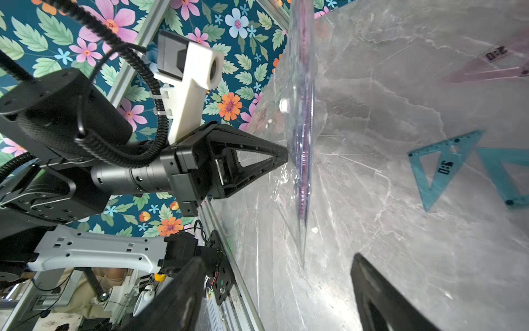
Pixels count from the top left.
1. How far off is the teal triangular ruler at (x=456, y=147) from the hand's fingertips?
265 millimetres.
